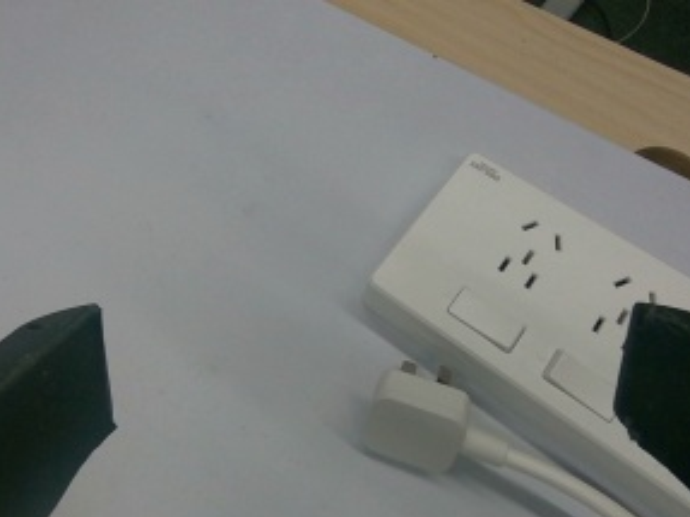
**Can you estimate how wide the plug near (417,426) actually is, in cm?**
about 3.4 centimeters

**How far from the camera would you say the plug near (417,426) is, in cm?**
about 19.3 centimeters

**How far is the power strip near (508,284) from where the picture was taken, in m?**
about 0.219 meters

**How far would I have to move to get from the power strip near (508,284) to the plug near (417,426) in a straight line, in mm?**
about 73 millimeters

